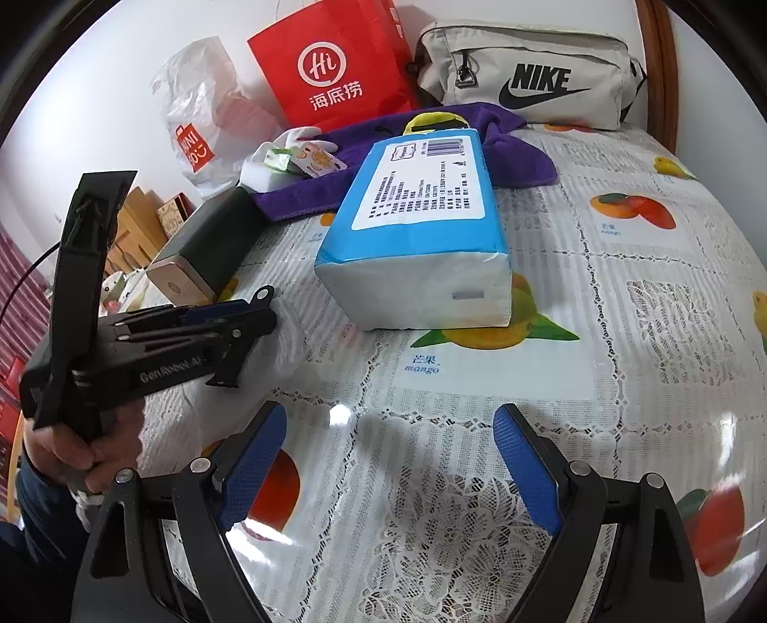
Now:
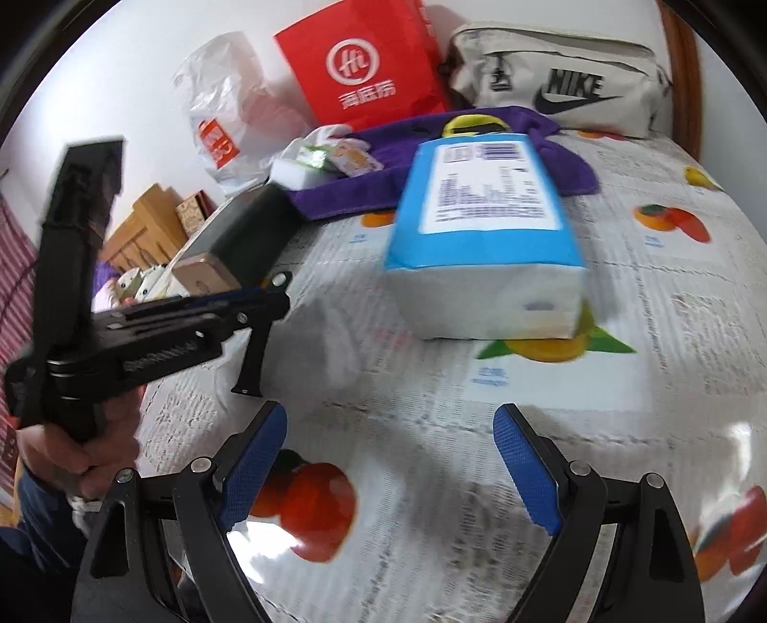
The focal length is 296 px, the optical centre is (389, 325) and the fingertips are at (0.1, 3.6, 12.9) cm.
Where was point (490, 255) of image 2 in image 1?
[413, 246]
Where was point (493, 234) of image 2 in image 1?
[418, 226]
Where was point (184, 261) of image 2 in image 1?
[157, 264]
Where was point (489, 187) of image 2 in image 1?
[424, 182]
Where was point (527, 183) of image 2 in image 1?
[463, 176]
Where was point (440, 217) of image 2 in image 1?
[373, 213]
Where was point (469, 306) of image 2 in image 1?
[399, 297]
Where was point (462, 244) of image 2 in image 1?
[388, 237]
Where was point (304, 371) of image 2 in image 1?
[261, 364]
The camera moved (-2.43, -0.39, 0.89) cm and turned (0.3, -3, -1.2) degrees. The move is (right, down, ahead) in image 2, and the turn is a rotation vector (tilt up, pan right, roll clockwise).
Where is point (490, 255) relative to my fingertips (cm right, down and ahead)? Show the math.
Same point in image 1: (413, 246)
Lens distortion: too large to triangulate
Depth by eye ≈ 11.1 cm
Right of the camera ≈ 4.0 cm
Down from the camera ≈ -2.8 cm
From the fingertips = (right, down, depth) - fingertips = (4.0, -2.8, 11.1) - (0.1, 3.6, 12.9) = (3.9, -6.4, -1.8) cm
Between the fingers? no
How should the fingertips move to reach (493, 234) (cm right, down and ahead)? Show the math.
Same point in image 1: (418, 226)
Lens distortion: too large to triangulate
Depth by eye ≈ 11.6 cm
Right of the camera ≈ 4.4 cm
Down from the camera ≈ -3.9 cm
From the fingertips = (right, down, depth) - fingertips = (4.4, -3.9, 11.6) - (0.1, 3.6, 12.9) = (4.3, -7.5, -1.3) cm
Between the fingers? no
